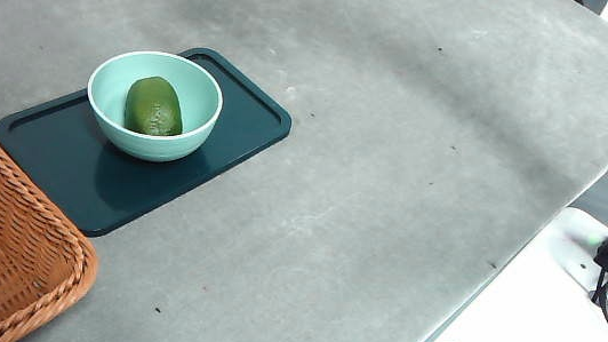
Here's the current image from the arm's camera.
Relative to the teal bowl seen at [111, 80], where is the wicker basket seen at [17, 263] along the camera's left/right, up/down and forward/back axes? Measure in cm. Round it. 5cm left, 17cm down and 9cm back.
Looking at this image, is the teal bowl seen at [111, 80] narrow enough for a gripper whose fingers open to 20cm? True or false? True.
